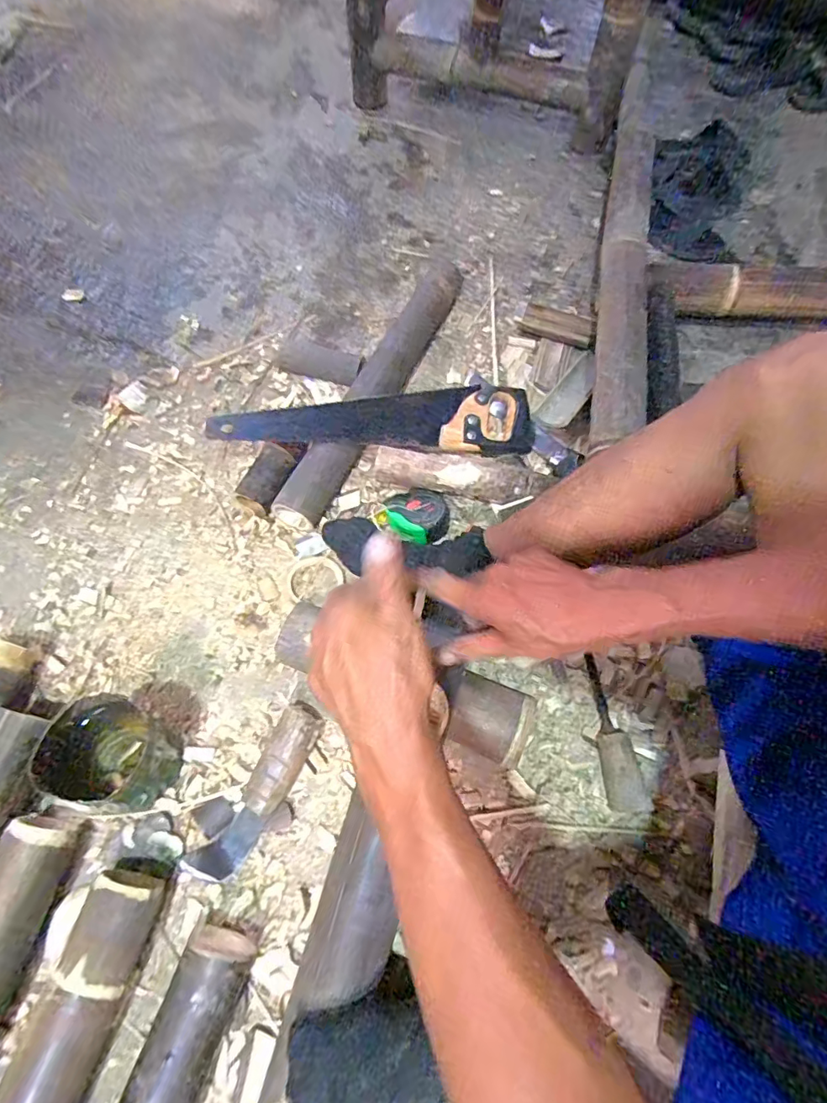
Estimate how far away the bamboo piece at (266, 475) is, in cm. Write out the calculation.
Opposite edges: (295, 444), (254, 514)
Physical size ≈ 11.7 cm
Apparent size = √((295 − 254)² + (514 − 444)²) = 81 px
Focal length ≈ 510 px
Distance = focal length × physical size ÷ apparent size = 510 × 11.7 ÷ 81 = 73.7 cm
